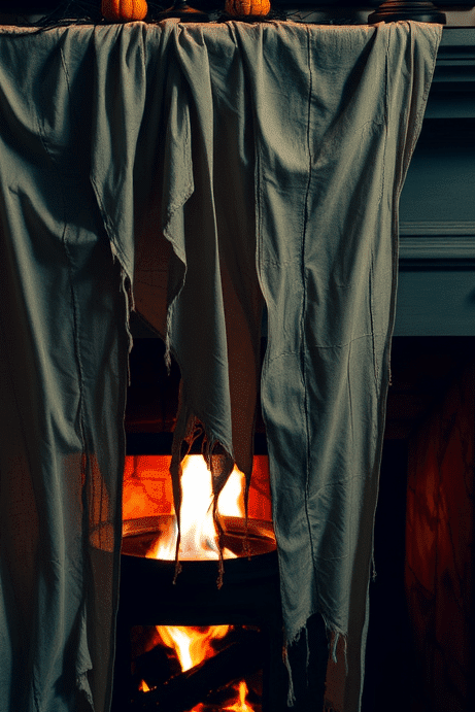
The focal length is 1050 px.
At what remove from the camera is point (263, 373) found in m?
1.53

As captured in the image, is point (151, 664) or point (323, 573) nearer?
point (323, 573)

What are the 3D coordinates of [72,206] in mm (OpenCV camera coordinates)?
(-238, -216, 1499)

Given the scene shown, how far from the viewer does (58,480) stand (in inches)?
61.5

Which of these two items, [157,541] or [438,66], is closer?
[438,66]

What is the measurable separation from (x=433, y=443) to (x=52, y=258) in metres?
0.77

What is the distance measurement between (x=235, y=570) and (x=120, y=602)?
20 cm

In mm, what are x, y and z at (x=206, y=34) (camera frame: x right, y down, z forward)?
(-42, -449, 1436)

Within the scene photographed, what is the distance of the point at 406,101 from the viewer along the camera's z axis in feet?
4.89

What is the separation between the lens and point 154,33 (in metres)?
1.43

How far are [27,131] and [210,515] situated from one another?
79cm

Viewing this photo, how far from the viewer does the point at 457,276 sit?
5.51ft

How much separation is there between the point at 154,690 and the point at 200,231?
874 millimetres

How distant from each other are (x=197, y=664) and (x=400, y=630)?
381mm

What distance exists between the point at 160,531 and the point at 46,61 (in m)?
0.89

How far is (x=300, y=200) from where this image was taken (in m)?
1.50

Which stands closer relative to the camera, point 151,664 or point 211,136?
point 211,136

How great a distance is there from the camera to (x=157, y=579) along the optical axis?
5.88 feet

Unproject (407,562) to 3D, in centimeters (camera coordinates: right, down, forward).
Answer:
(31, 37, 198)

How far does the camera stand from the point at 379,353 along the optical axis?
157 centimetres

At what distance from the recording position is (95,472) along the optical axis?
62.4 inches
